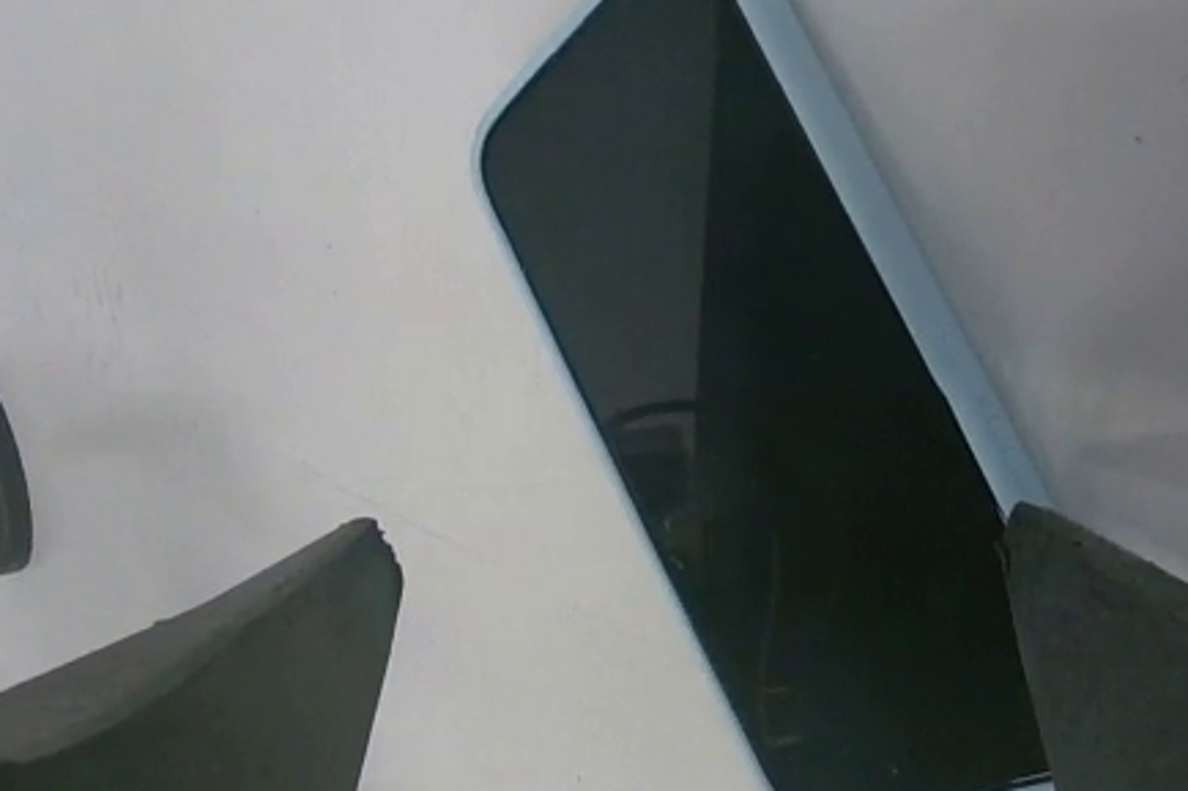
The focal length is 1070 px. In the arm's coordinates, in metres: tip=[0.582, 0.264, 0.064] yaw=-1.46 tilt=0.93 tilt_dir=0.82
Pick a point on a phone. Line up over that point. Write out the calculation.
Phone: pixel (822, 463)
Spot straight below the gripper: (832, 478)
Gap right in the picture ≈ -0.002 m
Gap up in the picture ≈ 0.001 m
Picture right, in the arm's axes = (cos(yaw), sin(yaw)) = (cos(-1.46), sin(-1.46)) = (0.111, -0.994)
Picture up, in the arm's axes = (-sin(yaw), cos(yaw)) = (0.994, 0.111)
Move = gap right × picture right + gap up × picture up = -0.002 × (0.111, -0.994) + 0.001 × (0.994, 0.111) = (0.001, 0.002) m
Target = tip + move = (0.582, 0.264) + (0.001, 0.002) = (0.583, 0.266) m
Length of the move = √(0.001² + 0.002²) = 0.002 m
Lined up before moving (within 0.02 m)? 0.002 < 0.02, so yes
